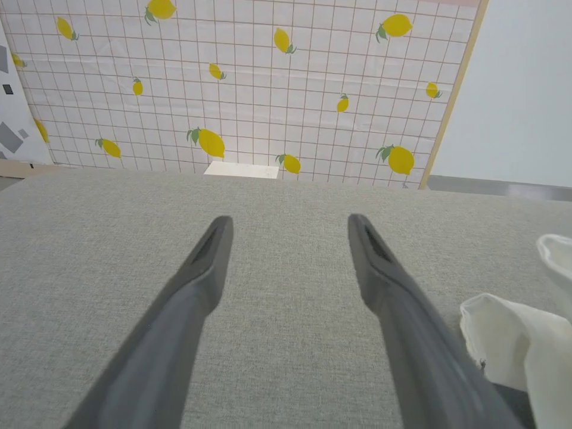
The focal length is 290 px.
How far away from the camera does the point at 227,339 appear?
0.675ft

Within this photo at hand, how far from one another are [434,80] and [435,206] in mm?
523

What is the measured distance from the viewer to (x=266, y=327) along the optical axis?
0.214 metres

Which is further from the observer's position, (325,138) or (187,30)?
(325,138)

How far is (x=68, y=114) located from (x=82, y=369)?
932 millimetres

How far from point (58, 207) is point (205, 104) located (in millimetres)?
563

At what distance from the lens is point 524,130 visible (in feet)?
3.111

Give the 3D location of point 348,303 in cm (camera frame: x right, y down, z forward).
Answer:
(4.9, 7.0, 23.5)

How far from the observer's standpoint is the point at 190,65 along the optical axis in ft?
2.464

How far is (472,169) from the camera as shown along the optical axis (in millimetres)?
1038

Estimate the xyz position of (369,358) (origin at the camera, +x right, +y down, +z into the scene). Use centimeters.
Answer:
(5.5, 9.6, 20.0)

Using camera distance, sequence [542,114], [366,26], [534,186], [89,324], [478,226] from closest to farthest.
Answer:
[89,324]
[478,226]
[366,26]
[542,114]
[534,186]

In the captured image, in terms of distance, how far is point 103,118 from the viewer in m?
0.847

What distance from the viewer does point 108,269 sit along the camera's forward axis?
0.254 m

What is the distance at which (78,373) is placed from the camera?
0.183m

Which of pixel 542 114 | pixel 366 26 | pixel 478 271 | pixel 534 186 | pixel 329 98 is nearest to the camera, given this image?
pixel 478 271

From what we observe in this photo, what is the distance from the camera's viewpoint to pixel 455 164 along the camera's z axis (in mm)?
1031

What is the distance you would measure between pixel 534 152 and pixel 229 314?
1.207m

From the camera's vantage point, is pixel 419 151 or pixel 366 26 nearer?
pixel 366 26

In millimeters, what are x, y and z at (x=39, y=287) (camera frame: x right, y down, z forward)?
(-205, 61, 236)

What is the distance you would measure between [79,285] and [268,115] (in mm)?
680

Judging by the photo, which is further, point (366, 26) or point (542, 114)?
point (542, 114)

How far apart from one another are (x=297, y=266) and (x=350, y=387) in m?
0.105
